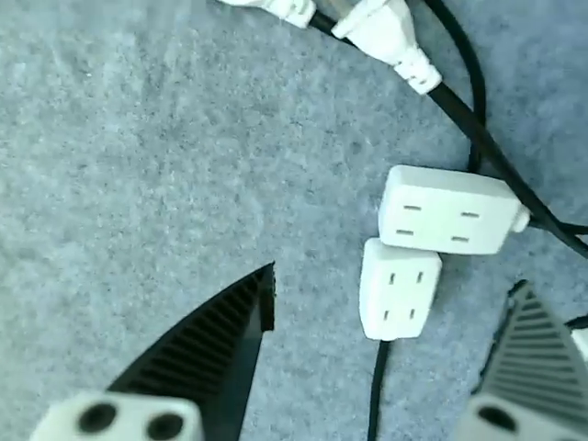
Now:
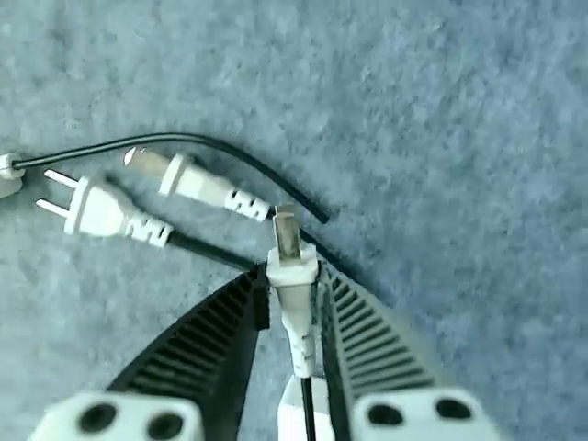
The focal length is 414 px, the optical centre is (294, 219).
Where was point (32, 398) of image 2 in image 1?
[74, 231]
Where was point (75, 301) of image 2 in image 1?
[131, 101]
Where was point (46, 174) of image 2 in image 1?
out of view
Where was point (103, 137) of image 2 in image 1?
out of view
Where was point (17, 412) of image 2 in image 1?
[54, 252]
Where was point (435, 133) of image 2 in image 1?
out of view
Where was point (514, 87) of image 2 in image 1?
out of view
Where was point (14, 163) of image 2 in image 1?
out of view
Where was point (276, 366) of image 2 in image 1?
[367, 165]
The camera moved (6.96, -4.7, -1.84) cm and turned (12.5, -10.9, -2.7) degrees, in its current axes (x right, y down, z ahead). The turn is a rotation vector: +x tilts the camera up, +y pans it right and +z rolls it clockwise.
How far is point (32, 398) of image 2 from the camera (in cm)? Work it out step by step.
Same point in image 1: (74, 231)
Lens distortion: small
Corrected for the turn = (74, 231) rotated by (-12.5, 10.9, 2.7) degrees = (160, 311)
Shift in x = 160 - 32 = 128 px
Pixels from centre = 160 - 294 = -134 px
Depth = (focal length · move right - pixels from centre · move ahead) / shift = (414 · 6.96 - (-134) · (-1.84)) / 128 = (2881.44 - 246.56) / 128 = 2634.88 / 128 = 20.6 cm
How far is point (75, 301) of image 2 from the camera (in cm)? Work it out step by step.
Same point in image 1: (131, 101)
Lens distortion: small
Corrected for the turn = (131, 101) rotated by (-12.5, 10.9, 2.7) degrees = (224, 193)
Shift in x = 224 - 75 = 149 px
Pixels from centre = 224 - 294 = -70 px
Depth = (focal length · move right - pixels from centre · move ahead) / shift = (414 · 6.96 - (-70) · (-1.84)) / 149 = (2881.44 - 128.8) / 149 = 2752.64 / 149 = 18.5 cm
